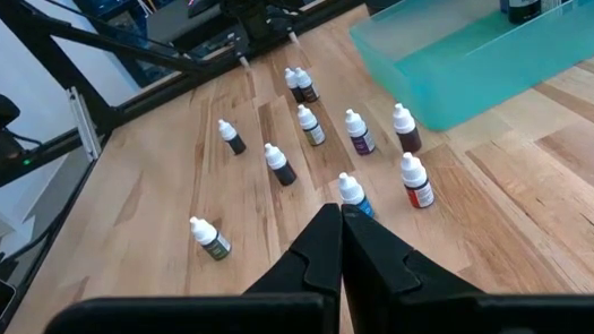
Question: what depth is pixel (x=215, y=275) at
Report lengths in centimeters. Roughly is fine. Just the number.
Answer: 33

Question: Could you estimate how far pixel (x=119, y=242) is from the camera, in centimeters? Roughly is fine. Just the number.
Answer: 44

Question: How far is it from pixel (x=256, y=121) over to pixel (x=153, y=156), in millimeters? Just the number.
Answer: 186

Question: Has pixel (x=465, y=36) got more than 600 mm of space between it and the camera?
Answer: no

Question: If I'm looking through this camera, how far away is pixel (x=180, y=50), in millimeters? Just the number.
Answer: 925

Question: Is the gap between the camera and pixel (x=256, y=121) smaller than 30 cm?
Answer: no

